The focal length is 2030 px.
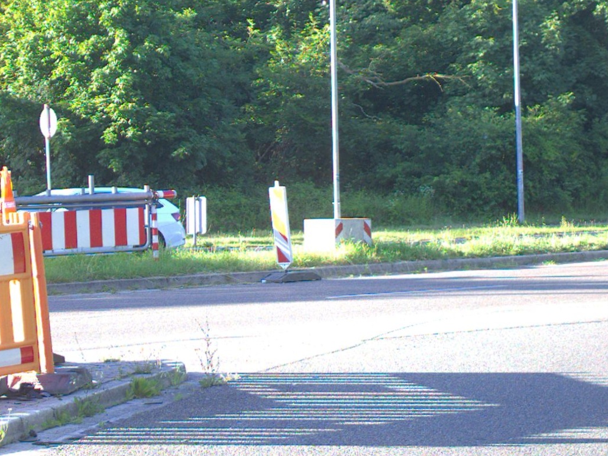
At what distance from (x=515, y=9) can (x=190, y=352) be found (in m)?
47.7

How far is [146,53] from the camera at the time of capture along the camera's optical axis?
54830 millimetres

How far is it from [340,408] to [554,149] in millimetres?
48321

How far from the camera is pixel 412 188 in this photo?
60052mm

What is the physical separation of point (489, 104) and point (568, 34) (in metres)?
3.28

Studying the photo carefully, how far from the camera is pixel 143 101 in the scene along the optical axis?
5483 centimetres

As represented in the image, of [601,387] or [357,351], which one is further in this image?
[357,351]

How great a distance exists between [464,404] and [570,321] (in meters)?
6.38

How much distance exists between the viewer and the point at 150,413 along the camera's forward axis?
493 inches

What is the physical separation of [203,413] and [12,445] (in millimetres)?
1906

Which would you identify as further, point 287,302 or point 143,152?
point 143,152

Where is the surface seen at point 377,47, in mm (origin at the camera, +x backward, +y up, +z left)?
(-64269, 5680, -2307)

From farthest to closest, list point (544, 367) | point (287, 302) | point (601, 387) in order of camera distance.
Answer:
point (287, 302) > point (544, 367) > point (601, 387)

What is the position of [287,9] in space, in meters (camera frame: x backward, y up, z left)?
(-67.88, 7.29, 0.55)

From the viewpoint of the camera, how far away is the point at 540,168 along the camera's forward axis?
59.5m

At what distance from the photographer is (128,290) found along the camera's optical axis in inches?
1018

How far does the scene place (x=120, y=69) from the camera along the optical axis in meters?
54.8

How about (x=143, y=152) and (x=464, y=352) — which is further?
(x=143, y=152)

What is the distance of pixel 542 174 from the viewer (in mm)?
60364

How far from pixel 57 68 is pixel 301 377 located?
42.9 meters

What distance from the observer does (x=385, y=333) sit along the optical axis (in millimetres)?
18215

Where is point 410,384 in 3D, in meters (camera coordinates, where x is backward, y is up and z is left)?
(-14.01, -1.07, -0.73)

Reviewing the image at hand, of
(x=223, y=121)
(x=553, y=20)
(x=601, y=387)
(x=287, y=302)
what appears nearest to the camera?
(x=601, y=387)
